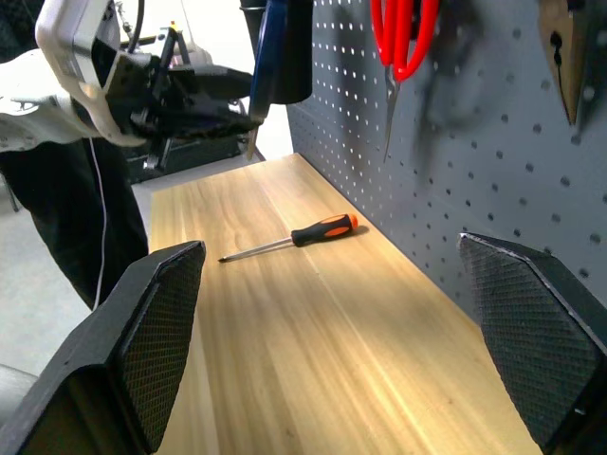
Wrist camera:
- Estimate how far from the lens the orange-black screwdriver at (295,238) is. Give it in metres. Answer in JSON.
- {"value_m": 0.473}
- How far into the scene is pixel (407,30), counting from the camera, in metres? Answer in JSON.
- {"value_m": 0.260}
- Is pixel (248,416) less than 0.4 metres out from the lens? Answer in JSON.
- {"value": true}
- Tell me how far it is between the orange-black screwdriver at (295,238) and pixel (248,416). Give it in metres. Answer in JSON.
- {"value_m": 0.230}
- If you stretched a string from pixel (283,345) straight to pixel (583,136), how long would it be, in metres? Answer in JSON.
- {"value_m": 0.269}
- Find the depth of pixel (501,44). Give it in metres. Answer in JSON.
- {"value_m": 0.218}
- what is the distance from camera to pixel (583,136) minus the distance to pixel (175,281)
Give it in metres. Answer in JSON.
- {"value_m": 0.110}
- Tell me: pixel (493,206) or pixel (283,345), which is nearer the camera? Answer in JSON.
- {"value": "pixel (493,206)"}
